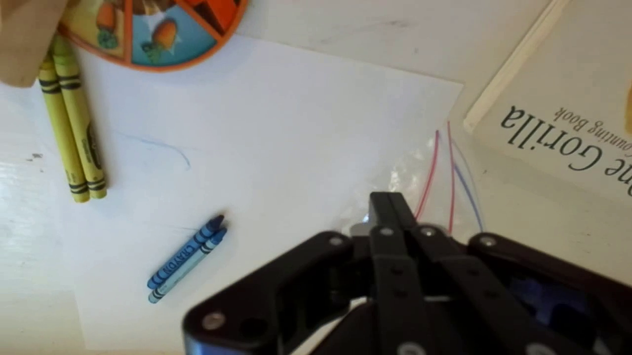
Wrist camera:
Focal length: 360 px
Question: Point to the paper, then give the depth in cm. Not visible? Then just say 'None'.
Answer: [247, 148], 20.7 cm

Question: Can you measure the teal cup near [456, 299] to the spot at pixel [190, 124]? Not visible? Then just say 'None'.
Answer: None

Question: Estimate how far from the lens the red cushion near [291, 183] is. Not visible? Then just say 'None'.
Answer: None

